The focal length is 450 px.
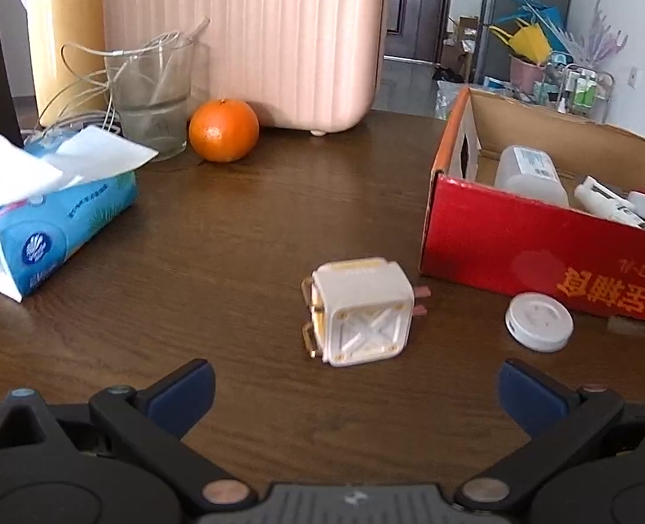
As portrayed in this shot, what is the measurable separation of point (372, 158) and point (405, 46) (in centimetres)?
440.5

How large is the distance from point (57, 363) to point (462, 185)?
0.778 feet

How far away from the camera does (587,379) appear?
0.204 metres

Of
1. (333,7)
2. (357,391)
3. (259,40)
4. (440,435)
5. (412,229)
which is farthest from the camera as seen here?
(259,40)

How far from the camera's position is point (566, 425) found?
0.243 ft

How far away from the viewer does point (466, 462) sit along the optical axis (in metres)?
0.171

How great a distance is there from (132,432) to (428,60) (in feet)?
15.593

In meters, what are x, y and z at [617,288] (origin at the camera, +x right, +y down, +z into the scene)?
(0.175, 0.017, 0.223)

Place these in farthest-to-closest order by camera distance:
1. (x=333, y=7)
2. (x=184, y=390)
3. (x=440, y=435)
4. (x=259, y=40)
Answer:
(x=259, y=40)
(x=333, y=7)
(x=440, y=435)
(x=184, y=390)

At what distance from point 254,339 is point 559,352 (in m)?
0.168

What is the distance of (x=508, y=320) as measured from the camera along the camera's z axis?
0.234 meters

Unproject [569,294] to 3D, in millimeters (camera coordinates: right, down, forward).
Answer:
(148, 20, 239)

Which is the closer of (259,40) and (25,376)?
(25,376)

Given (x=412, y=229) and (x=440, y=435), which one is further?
(x=412, y=229)

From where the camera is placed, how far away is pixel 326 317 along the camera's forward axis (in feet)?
0.643

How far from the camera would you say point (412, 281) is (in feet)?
0.885

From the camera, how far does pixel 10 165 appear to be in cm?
20.1

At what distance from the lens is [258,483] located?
16.4 cm

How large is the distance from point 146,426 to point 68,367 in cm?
16.1

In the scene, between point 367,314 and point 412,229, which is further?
point 412,229

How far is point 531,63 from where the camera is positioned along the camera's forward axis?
211.5cm

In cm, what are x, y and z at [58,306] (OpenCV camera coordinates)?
(-16.3, 2.8, 23.7)

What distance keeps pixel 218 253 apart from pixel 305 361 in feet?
0.346
